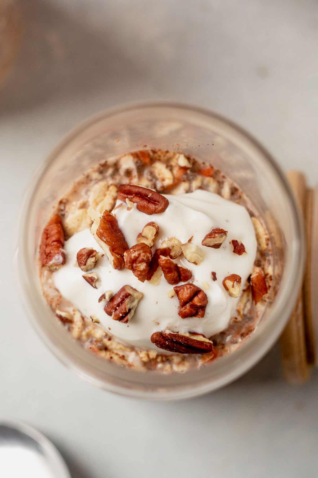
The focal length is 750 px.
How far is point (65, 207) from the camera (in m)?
0.263
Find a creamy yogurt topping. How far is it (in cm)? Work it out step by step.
Position in the image: (156, 297)
Endpoints: (73, 304), (254, 232)
Apparent size = √((254 - 73)² + (304 - 232)²) = 195 px
Real size ≈ 6.2 cm
Distance from the camera = focal length × real size / apparent size = 750 × 6.2 / 195 = 23.8 cm
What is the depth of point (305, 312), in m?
0.271
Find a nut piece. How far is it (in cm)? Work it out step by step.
Position in the image: (182, 342)
Endpoints: (150, 338), (213, 346)
Apparent size = √((213 - 150)² + (346 - 338)²) = 64 px
Real size ≈ 2.0 cm
Distance from the camera = focal length × real size / apparent size = 750 × 2.0 / 64 = 23.4 cm
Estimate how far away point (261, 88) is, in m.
0.302
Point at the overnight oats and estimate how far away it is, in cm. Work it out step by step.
Position in the image: (156, 262)
Endpoints: (45, 228), (266, 297)
Apparent size = √((266 - 45)² + (297 - 228)²) = 232 px
Real size ≈ 7.5 cm
Distance from the camera = focal length × real size / apparent size = 750 × 7.5 / 232 = 24.2 cm
